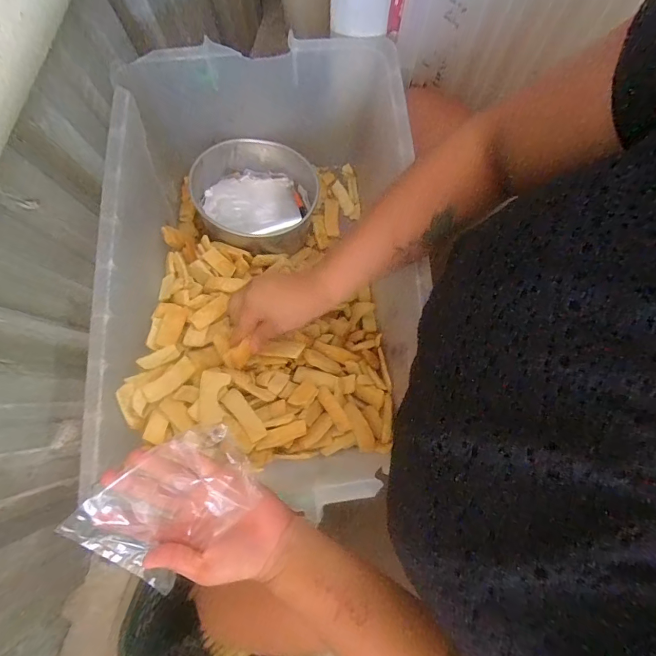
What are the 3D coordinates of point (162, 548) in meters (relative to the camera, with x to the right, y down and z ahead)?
(-0.127, 0.170, 0.308)

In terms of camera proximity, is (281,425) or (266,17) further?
(266,17)

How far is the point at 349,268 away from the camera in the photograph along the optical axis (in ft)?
1.211

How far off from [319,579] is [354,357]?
24.5 centimetres

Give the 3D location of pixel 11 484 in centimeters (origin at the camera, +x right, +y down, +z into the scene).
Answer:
(-37.2, 18.4, 46.9)

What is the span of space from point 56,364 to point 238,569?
1.210 feet

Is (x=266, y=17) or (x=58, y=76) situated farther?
(x=266, y=17)

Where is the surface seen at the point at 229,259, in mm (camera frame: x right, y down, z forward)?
(-124, -86, 503)

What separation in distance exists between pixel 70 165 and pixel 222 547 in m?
0.438

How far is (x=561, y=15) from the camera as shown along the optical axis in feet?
1.412

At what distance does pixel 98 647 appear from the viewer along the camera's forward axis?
2.328 feet

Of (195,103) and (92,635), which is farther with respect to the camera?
(92,635)

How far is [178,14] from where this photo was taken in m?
0.578

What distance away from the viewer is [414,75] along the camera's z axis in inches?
19.38

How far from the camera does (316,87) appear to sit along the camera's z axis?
1.619ft

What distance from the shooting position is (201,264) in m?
0.484

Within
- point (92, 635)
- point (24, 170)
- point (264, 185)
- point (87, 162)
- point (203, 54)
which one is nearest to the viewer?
point (24, 170)

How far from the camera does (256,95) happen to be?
0.494m

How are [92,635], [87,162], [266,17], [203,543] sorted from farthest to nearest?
[266,17] → [92,635] → [87,162] → [203,543]

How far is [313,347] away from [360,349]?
2.28 inches

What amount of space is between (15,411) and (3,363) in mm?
61

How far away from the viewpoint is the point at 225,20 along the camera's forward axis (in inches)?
28.24

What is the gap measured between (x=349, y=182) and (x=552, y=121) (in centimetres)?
37.1
